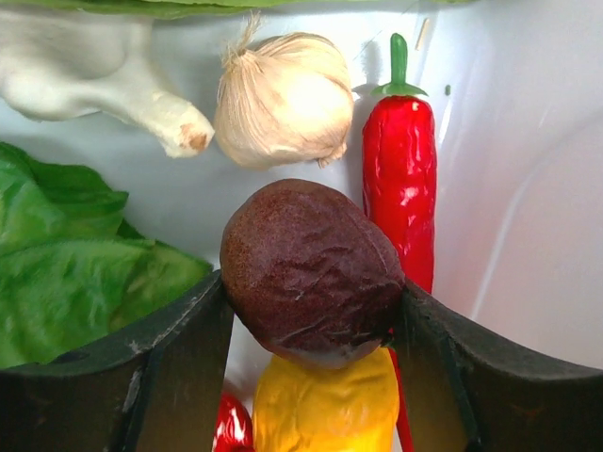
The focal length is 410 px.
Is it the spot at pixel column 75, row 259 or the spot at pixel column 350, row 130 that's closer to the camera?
the spot at pixel column 75, row 259
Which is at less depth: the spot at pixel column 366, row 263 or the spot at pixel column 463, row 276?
the spot at pixel column 366, row 263
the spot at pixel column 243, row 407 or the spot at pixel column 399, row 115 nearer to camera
the spot at pixel column 399, row 115
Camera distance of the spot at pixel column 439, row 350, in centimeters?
8 centimeters
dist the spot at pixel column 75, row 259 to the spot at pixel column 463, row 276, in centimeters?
14 centimeters
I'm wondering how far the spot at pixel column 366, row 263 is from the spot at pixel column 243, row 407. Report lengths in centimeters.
12 centimeters
